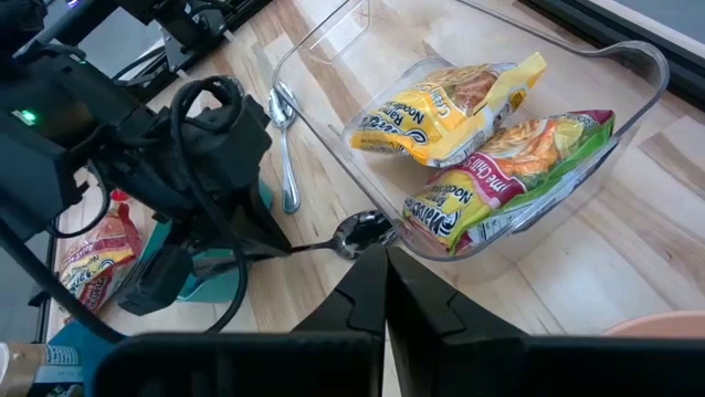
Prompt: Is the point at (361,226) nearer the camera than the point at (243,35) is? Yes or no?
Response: yes

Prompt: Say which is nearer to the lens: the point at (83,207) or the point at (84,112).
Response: Out of the point at (83,207) and the point at (84,112), closest to the camera is the point at (84,112).

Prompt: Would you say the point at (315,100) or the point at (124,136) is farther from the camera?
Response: Out of the point at (315,100) and the point at (124,136), the one further from the camera is the point at (315,100).

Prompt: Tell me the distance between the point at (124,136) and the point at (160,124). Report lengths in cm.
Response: The distance of the point at (124,136) from the point at (160,124) is about 2.2 cm.

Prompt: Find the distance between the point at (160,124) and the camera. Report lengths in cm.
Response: The distance between the lens and the point at (160,124) is 22.5 cm.

